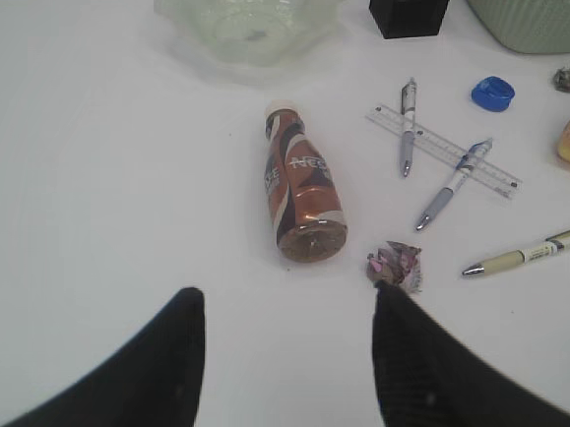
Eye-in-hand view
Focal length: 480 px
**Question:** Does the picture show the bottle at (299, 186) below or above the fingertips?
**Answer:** Above.

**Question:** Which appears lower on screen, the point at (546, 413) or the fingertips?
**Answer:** The point at (546, 413).

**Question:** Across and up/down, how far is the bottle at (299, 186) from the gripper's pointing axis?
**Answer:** Right 1.1 cm / down 5.8 cm.

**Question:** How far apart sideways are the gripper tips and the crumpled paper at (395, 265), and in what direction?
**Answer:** Right 8.6 cm.

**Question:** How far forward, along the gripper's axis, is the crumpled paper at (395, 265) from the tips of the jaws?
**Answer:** ~23.4 cm.

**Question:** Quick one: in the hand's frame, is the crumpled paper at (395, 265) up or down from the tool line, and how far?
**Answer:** Down 11.7 cm.

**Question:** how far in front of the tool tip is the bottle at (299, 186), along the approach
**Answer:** ~25.3 cm.

